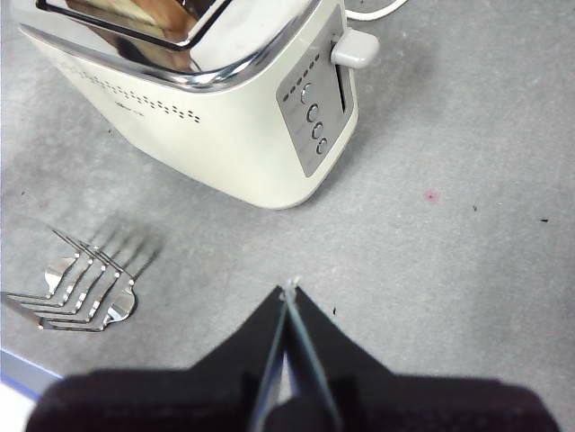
Can you tell if the rack located at <81, 288> is more than 50 centimeters away from the camera? Return a boolean.
false
What's the camera's distance to the toaster located at <225, 134>? (Unit: centimeters) Answer in a sentence.
That's 26.9 centimeters.
In this picture, how far from the camera is the button located at <313, 113>? (Unit: centimeters) Answer in a sentence.
It's 29.6 centimeters away.
Tell me the distance from the camera to the spot at <149, 20>. (Unit: centimeters) Answer in a sentence.
Its depth is about 25.4 centimeters.
Is it the spot at <10, 56> or the spot at <341, 172> that's closer to the camera? Tell me briefly.
The spot at <341, 172>, by the look of it.
Where along the depth axis is the spot at <49, 148>, counting from the camera? (Unit: centimeters) Tell me briefly.
About 49.3 centimeters from the camera.
Which is nearest the camera out of the spot at <39, 98> and the spot at <325, 38>? Tell me briefly.
The spot at <325, 38>, I think.
Say how far the button located at <313, 113> is from the rack located at <81, 288>. (Unit: centimeters) Tell me briefly.
roughly 28.4 centimeters
